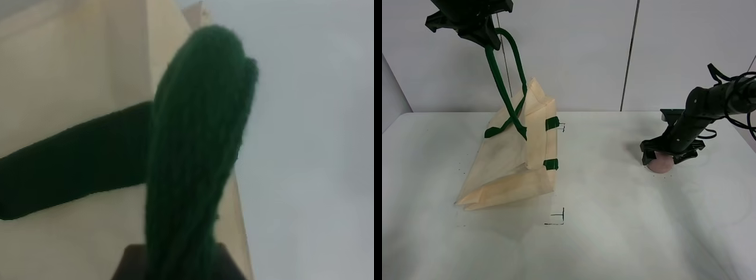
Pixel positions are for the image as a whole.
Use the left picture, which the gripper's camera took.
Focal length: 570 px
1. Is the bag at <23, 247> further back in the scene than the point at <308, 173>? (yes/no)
No
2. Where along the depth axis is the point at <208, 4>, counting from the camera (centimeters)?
Its depth is about 47.3 centimeters.
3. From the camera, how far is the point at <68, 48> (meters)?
Its depth is about 0.382 meters.
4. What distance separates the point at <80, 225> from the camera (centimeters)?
That's 37.3 centimeters.
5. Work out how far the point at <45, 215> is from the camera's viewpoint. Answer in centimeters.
Depth: 37.5 centimeters.
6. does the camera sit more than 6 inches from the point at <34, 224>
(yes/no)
Yes
